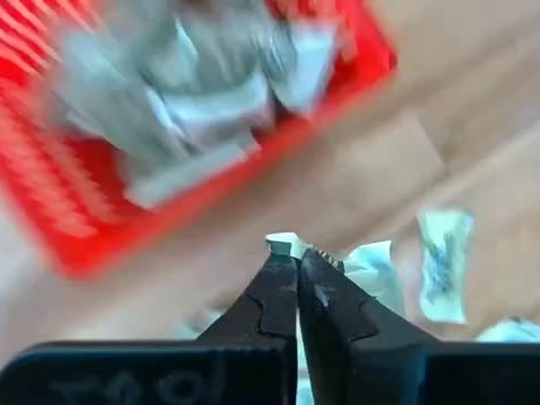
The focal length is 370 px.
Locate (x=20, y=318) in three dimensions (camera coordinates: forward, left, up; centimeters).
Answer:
(18.7, 13.1, -6.1)

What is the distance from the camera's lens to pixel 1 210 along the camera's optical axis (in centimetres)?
18.3

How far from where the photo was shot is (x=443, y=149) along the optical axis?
0.639ft

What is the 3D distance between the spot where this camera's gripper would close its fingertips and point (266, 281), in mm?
29

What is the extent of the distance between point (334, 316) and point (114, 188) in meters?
0.15

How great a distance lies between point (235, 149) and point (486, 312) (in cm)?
16.7

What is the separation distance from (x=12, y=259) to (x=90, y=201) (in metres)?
0.06

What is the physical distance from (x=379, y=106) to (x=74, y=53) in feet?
0.48

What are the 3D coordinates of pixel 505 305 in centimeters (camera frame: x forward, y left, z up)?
(20.3, -13.2, -5.8)

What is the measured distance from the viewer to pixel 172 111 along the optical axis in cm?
15.7

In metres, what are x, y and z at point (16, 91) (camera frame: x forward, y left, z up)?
(0.160, 0.113, 0.049)

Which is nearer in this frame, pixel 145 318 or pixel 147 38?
pixel 147 38

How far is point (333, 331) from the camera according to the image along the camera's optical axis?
68mm

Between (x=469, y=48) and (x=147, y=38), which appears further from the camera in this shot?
(x=469, y=48)

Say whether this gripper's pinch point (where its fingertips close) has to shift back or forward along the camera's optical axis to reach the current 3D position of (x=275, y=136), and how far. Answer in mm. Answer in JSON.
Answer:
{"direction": "forward", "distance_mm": 46}

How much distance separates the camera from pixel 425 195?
19.6cm

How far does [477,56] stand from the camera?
7.57 inches

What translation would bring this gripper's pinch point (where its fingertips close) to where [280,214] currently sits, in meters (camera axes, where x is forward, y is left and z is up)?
(0.082, 0.003, 0.014)

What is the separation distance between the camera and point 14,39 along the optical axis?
151 mm

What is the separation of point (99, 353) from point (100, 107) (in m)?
0.15

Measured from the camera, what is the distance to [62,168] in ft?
0.54

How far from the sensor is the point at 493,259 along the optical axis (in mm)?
201

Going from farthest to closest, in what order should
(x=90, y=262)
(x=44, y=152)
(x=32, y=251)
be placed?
(x=32, y=251), (x=44, y=152), (x=90, y=262)

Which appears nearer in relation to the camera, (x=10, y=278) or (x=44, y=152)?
(x=44, y=152)

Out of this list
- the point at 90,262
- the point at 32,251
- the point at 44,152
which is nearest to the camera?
the point at 90,262

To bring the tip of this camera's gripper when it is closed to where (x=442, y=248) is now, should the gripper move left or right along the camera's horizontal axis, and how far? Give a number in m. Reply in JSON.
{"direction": "right", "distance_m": 0.082}
